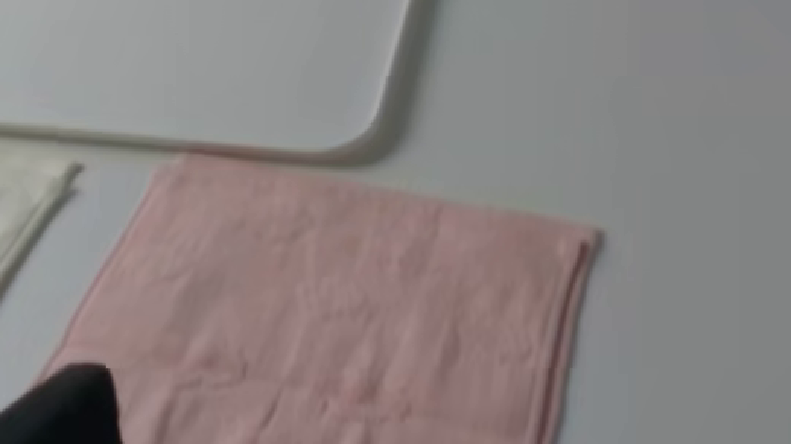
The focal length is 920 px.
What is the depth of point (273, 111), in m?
0.548
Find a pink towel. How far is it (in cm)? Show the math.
Position in the image: (341, 345)
Edges: (77, 316), (558, 405)
Span in pixels = sqrt((558 - 77)**2 + (405 - 316)**2) = 489 px
Real span ~ 24.1 cm
Depth = focal length * real span / span in pixels = 920 * 24.1 / 489 = 45.3 cm
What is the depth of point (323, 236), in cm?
49.2
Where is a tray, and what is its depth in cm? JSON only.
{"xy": [189, 11], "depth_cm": 60.2}
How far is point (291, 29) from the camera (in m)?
0.590
